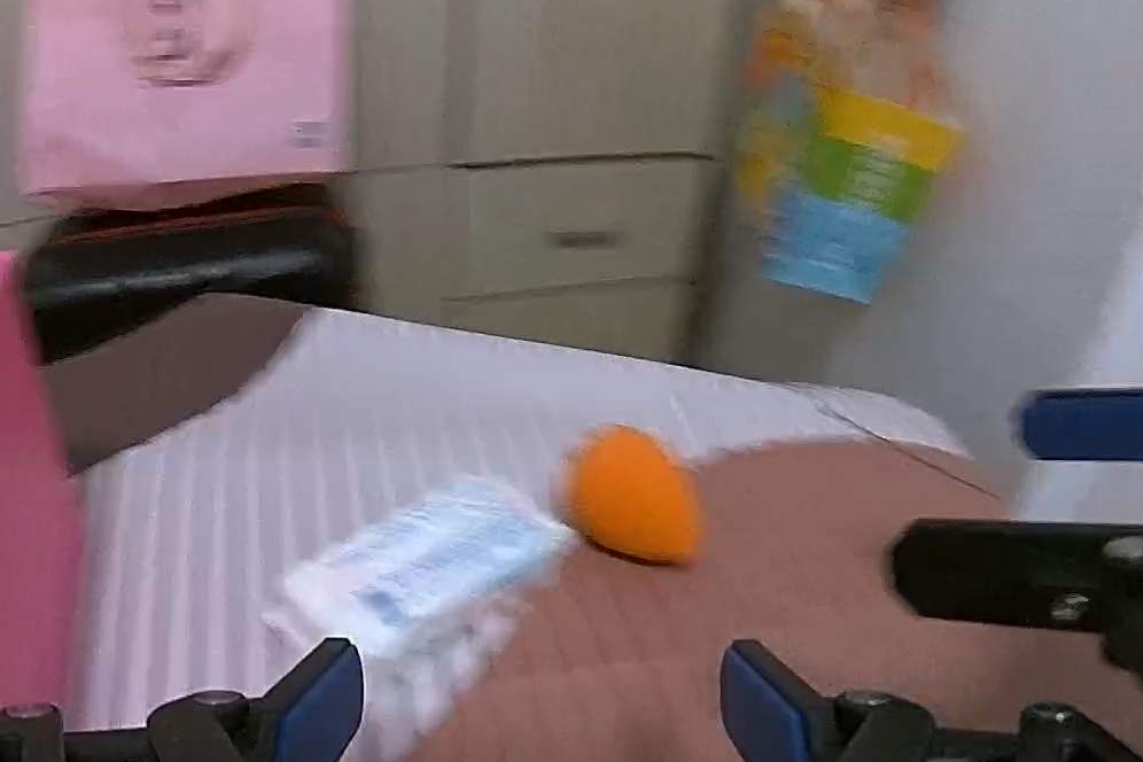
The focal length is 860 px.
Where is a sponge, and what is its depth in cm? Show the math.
Pixel: (635, 500)
Edge pixels: (566, 494), (697, 494)
Apparent size = 697 − 566 = 131 px
Actual size ≈ 4.4 cm
Distance from the camera = focal length × actual size / apparent size = 860 × 4.4 / 131 = 28.9 cm
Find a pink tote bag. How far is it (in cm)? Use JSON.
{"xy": [181, 61], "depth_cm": 68.4}
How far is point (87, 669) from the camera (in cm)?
23.1
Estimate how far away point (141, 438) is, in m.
0.325
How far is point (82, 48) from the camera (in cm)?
65.5
